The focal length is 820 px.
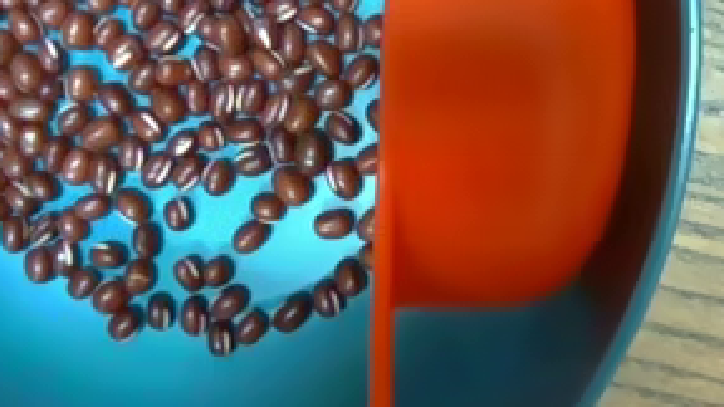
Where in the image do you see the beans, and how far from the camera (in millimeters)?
[142, 111], 175 millimeters

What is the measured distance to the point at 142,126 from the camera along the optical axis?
175mm

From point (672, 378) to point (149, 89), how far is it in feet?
0.457

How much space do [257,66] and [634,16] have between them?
90 mm

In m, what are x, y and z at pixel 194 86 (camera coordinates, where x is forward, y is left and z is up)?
(0.174, 0.035, 0.025)

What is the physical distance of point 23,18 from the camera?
175mm

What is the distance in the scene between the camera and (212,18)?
0.171 meters

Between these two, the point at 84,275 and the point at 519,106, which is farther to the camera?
the point at 84,275

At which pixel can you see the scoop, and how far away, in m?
[493,86], 0.094 m

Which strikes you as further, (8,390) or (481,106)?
(8,390)

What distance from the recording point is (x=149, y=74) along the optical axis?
17.4 cm

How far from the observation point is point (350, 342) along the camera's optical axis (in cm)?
16.8

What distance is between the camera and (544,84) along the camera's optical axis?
9.4 cm

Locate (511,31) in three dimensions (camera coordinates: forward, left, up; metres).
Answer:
(0.094, -0.018, 0.020)

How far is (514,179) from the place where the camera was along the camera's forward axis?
97 millimetres

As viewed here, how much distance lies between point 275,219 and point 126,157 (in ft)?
0.112

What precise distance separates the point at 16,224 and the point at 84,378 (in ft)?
0.120

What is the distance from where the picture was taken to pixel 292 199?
0.174 meters
